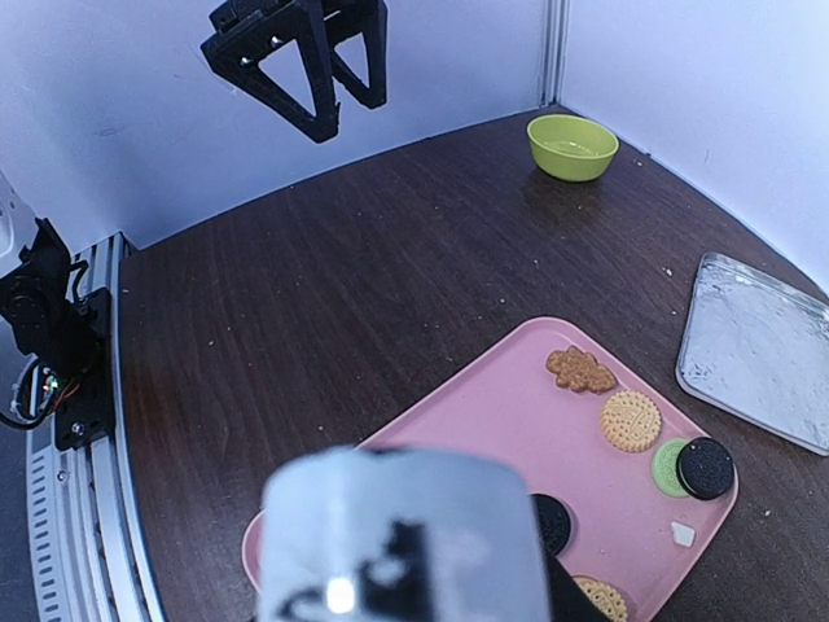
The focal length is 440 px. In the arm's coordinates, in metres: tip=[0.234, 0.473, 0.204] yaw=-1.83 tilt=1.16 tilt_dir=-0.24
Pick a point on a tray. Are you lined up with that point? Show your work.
Tray: at (501, 411)
Going straight down, the gripper lands at: (445, 602)
Error right in the picture ≈ 0.045 m
Error up in the picture ≈ 0.134 m
Picture right, in the arm's axes = (cos(yaw), sin(yaw)) = (cos(-1.83), sin(-1.83)) = (-0.256, -0.967)
Picture up, in the arm's axes = (-sin(yaw), cos(yaw)) = (0.967, -0.256)
Move = error right × picture right + error up × picture up = 0.045 × (-0.256, -0.967) + 0.134 × (0.967, -0.256) = (0.118, -0.078) m
Target = tip + move = (0.234, 0.473) + (0.118, -0.078) = (0.352, 0.395) m
Length of the move = √(0.118² + (-0.078)²) = 0.141 m
Lined up (within 0.02 m)? 0.141 ≥ 0.02, so no
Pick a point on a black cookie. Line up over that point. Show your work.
Black cookie: at (704, 463)
Going straight down, the gripper lands at: (445, 602)
Error right in the picture ≈ 0.184 m
Error up in the picture ≈ 0.066 m
Picture right, in the arm's axes = (cos(yaw), sin(yaw)) = (cos(-1.83), sin(-1.83)) = (-0.256, -0.967)
Picture up, in the arm's axes = (-sin(yaw), cos(yaw)) = (0.967, -0.256)
Move = error right × picture right + error up × picture up = 0.184 × (-0.256, -0.967) + 0.066 × (0.967, -0.256) = (0.017, -0.195) m
Target = tip + move = (0.234, 0.473) + (0.017, -0.195) = (0.251, 0.278) m
Length of the move = √(0.017² + (-0.195)²) = 0.196 m
Lined up already (within 0.02 m)? 0.196 ≥ 0.02, so no
